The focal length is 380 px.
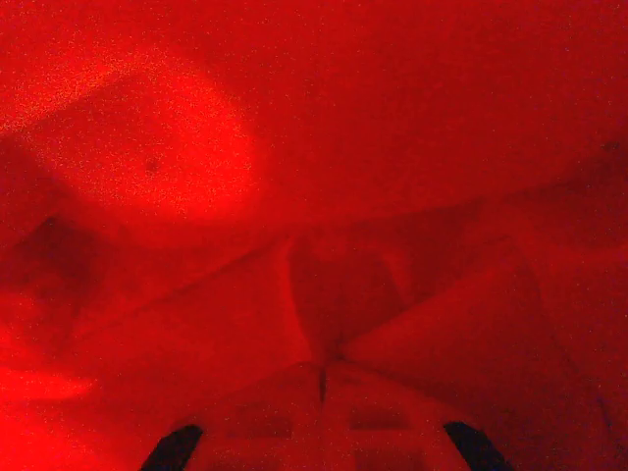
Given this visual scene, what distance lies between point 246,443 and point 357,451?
0.017 m

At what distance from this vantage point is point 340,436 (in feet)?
0.197

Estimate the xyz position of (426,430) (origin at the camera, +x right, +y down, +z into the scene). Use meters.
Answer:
(0.018, 0.031, 0.061)

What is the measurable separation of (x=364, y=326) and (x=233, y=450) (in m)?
0.044

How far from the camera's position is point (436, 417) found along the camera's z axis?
6.4cm

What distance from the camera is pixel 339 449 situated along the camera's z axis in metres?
0.057

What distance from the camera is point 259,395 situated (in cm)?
7.4

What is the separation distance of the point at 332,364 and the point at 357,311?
14mm

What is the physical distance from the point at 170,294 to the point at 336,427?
2.34 inches

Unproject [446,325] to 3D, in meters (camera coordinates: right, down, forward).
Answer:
(0.030, 0.021, 0.087)

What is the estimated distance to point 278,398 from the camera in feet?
0.239

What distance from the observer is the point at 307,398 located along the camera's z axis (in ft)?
0.236

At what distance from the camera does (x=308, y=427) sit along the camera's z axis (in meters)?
0.063

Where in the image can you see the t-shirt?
[324, 177]

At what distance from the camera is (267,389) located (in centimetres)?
7.6
